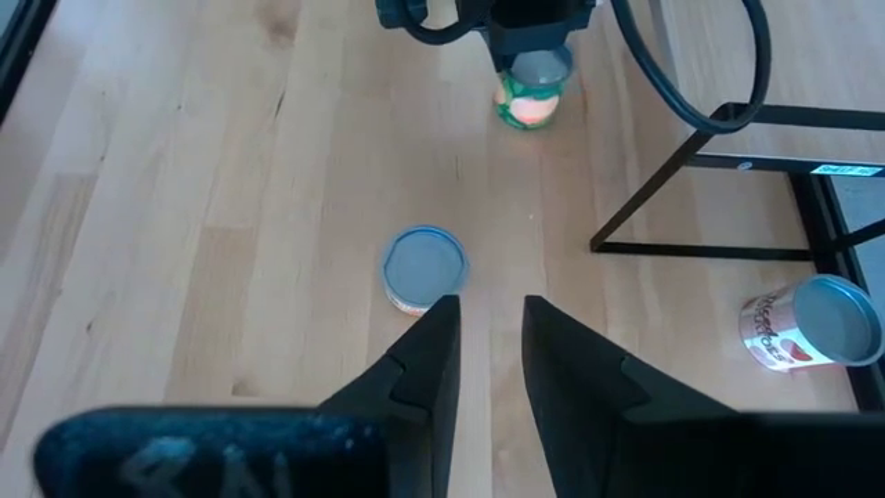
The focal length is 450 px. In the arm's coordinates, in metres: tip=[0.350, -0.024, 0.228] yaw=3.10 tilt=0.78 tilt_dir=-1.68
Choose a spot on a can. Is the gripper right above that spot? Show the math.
Can: pixel (809, 325)
Where the gripper would land: (429, 402)
Gap right in the image ≈ 0.265 m
Gap up in the image ≈ 0.048 m
Image right, in the arm's axes = (cos(yaw), sin(yaw)) = (cos(3.10), sin(3.10)) = (-0.999, 0.042)
Image up, in the arm's axes = (-sin(yaw), cos(yaw)) = (-0.042, -0.999)
Move = gap right × image right + gap up × image up = 0.265 × (-0.999, 0.042) + 0.048 × (-0.042, -0.999) = (-0.267, -0.037) m
Target = tip + move = (0.350, -0.024) + (-0.267, -0.037) = (0.083, -0.061) m
Length of the move = √((-0.267)² + (-0.037)²) = 0.270 m
Lined up (within 0.02 m)? 0.270 ≥ 0.02, so no
